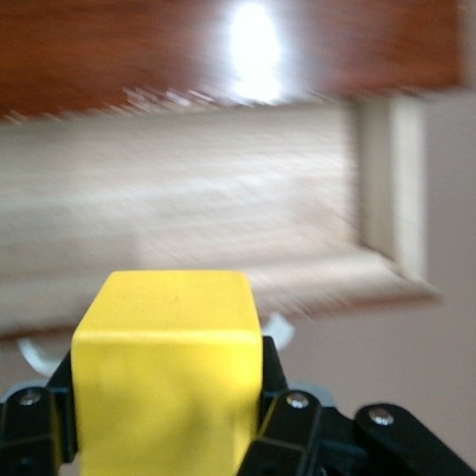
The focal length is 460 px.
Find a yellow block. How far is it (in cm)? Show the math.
Location: (167, 340)
Edge pixels: (72, 373), (261, 373)
Size in pixels = 261 - 72 = 189 px
Actual size ≈ 5.0 cm
Depth = focal length · actual size / size in pixels = 460 · 5.0 / 189 = 12.2 cm
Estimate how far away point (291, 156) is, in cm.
31.8
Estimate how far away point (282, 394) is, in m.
0.118
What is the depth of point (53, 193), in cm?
29.7
